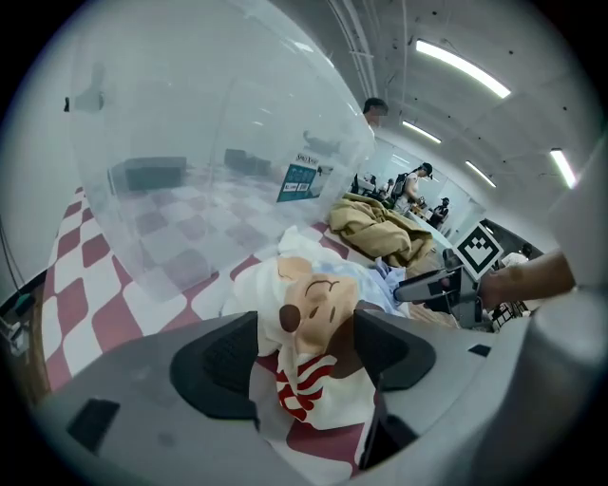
[request] distance camera pixel x=423, y=294
(in centimetres) Number only.
[reply] 18.3
[request] How far back from the lens is pixel x=232, y=121 (centimetres)? Number only.
[reply] 8.9
[request] Compute the norm of the vector from pixel x=249, y=248 to pixel x=197, y=147. (in centimetres) Number only.
[reply] 17.9
[request] Tell me how far it is between pixel x=232, y=121 and pixel x=412, y=175. (in centimetres) Number only.
[reply] 245.1
[request] From the camera, how far is pixel x=249, y=248 (centimetres)? Number only.
[reply] 24.0
[request] Of pixel x=412, y=175 and pixel x=197, y=147, which sits deeper in the scene?
[reply] pixel x=412, y=175
[request] Please compare pixel x=414, y=289 and pixel x=287, y=152 and say which is nearer to the camera.
[reply] pixel x=287, y=152
